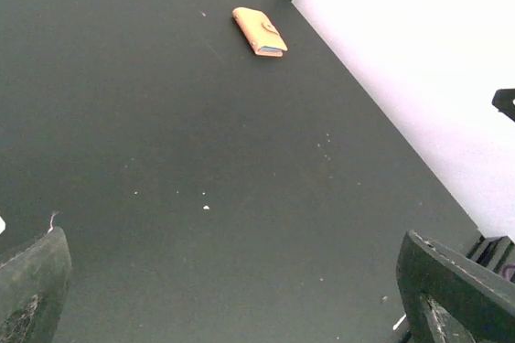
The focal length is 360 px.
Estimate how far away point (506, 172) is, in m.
0.663
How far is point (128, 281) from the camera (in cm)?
31.6
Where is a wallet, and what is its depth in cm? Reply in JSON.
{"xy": [264, 39], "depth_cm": 65.0}
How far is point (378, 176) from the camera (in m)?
0.596
